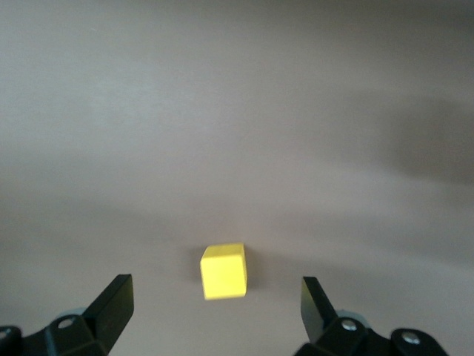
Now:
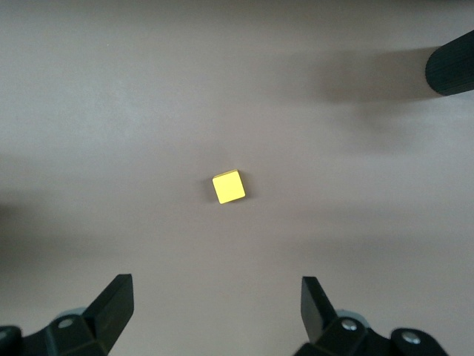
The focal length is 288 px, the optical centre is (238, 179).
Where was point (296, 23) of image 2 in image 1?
[374, 45]
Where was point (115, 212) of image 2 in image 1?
[61, 266]
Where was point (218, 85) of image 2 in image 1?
[238, 116]
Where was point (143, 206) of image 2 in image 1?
[100, 266]
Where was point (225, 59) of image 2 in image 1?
[256, 80]
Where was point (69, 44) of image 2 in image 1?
[38, 18]
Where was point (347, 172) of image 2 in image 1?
[406, 279]
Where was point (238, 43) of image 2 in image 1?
[280, 60]
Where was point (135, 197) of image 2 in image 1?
[91, 251]
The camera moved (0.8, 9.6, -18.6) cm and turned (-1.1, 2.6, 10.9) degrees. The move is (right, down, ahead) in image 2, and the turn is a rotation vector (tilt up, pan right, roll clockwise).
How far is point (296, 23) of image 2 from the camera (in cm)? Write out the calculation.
In image 1: (374, 45)
Lens distortion: small
Without the rotation = (374, 45) rotated by (1.1, -2.6, -10.9) degrees = (332, 19)
Disparity in x = 332 - 296 = 36 px
Pixels from centre = 332 - 238 = 94 px
Depth = (focal length × move right - pixels from centre × move ahead) / disparity = (288 × 0.8 - 94 × (-18.6)) / 36 = (230.4 - (-1748.4)) / 36 = 1978.8 / 36 = 55.0 cm
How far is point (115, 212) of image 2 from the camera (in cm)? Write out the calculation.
In image 1: (61, 266)
Lens distortion: small
Without the rotation = (61, 266) rotated by (1.1, -2.6, -10.9) degrees = (64, 296)
Disparity in y = 296 - 212 = 84 px
Pixels from centre = 296 - 179 = 117 px
Depth = (focal length × move down - pixels from centre × move ahead) / disparity = (288 × 9.6 - 117 × (-18.6)) / 84 = (2764.8 - (-2176.2)) / 84 = 4941 / 84 = 58.8 cm
